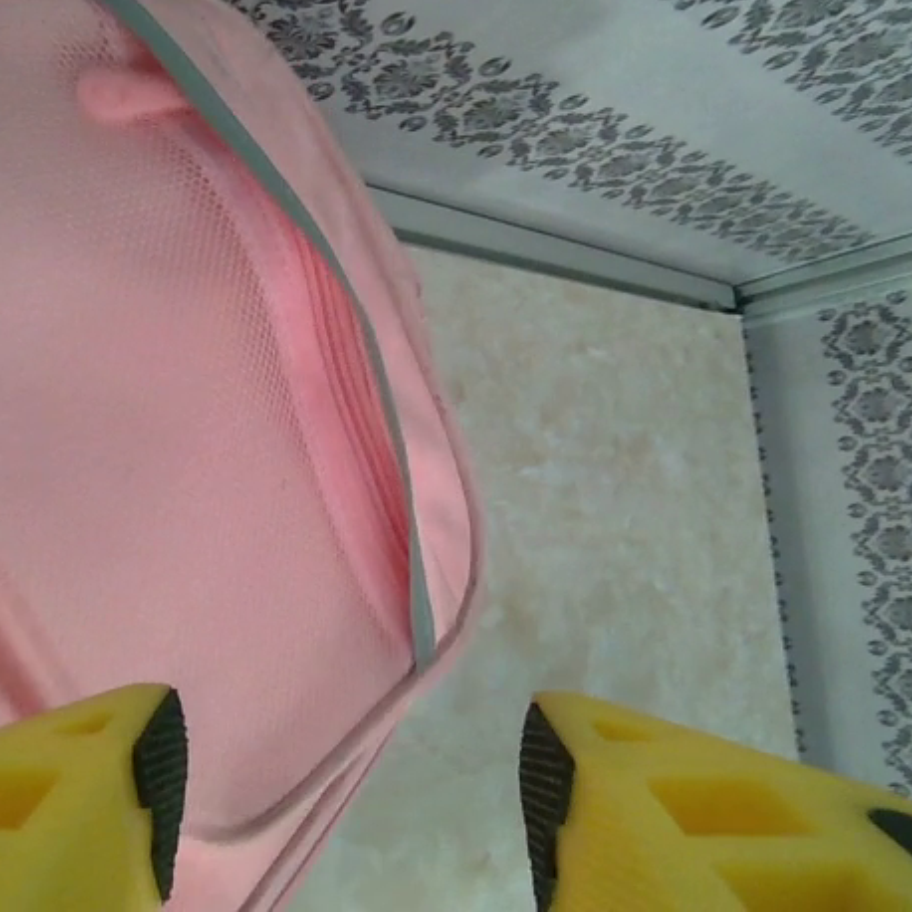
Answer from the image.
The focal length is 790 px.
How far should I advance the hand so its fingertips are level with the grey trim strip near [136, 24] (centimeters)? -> 18.0 centimeters along the approach axis.
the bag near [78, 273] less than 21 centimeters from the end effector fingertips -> Yes.
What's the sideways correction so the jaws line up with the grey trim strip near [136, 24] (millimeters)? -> I'd say 62 millimeters to the left.
